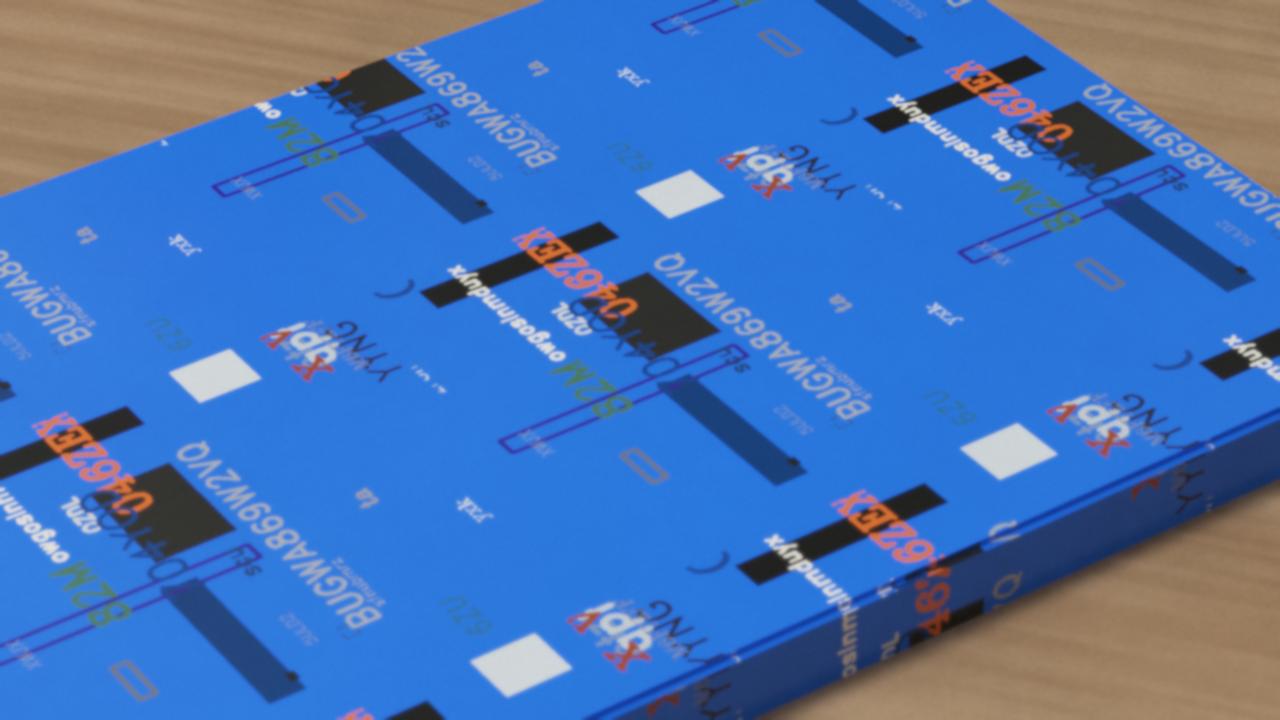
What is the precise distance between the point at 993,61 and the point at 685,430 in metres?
0.099

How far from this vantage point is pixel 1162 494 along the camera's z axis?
1.910ft

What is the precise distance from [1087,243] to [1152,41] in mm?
73

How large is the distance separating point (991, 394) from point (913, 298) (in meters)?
0.024

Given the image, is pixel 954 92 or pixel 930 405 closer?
pixel 930 405

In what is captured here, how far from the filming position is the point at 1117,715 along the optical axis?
1.826ft

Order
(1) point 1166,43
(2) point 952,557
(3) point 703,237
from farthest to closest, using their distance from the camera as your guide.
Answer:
1. (1) point 1166,43
2. (3) point 703,237
3. (2) point 952,557

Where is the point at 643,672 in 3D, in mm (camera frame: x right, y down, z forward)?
(0, 37, 548)

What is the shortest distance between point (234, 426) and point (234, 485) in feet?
0.042

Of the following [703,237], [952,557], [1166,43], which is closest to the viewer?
[952,557]

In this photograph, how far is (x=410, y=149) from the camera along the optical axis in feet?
2.112

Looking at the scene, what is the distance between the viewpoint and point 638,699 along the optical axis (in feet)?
1.789

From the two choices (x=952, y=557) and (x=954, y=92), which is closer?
(x=952, y=557)

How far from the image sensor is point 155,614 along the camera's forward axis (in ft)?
1.834

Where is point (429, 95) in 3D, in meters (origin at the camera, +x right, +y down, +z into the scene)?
(-0.030, -0.038, 0.655)

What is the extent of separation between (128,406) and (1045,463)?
11.9 cm

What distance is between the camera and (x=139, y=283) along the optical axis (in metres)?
0.618

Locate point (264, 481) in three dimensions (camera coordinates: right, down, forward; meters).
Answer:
(-0.047, 0.015, 0.581)

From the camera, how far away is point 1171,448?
1.910 ft

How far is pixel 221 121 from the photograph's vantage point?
651mm

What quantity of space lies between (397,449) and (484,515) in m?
0.018

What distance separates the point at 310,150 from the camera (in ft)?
2.113
